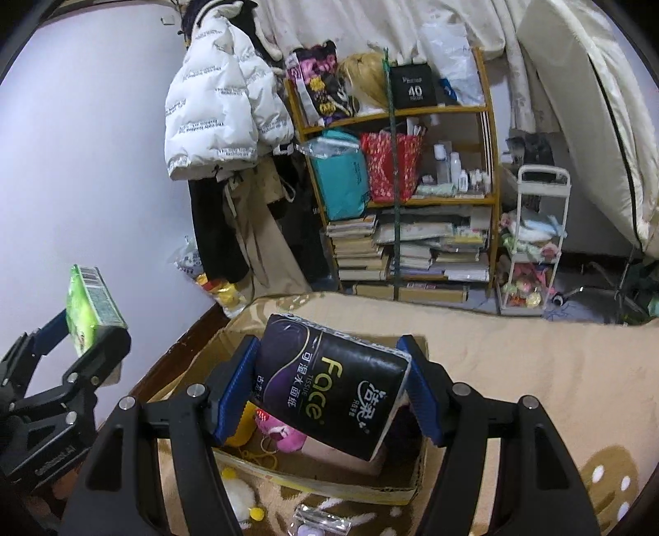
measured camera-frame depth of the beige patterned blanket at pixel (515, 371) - 9.9 in.
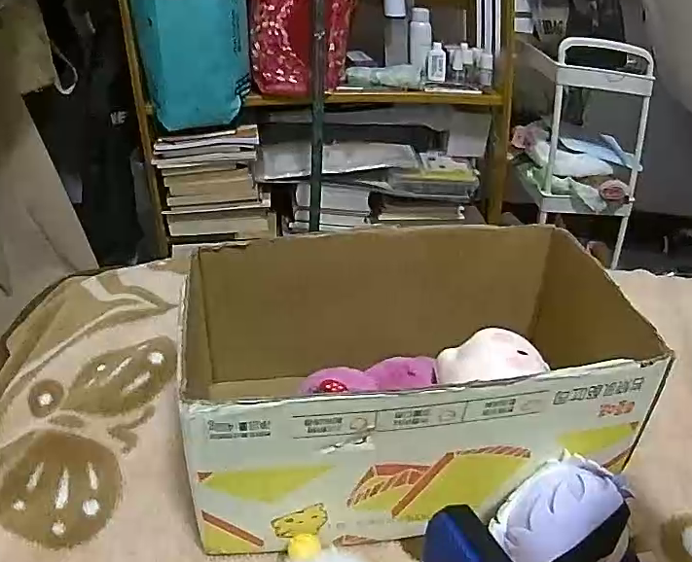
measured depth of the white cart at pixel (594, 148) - 41.7 in.
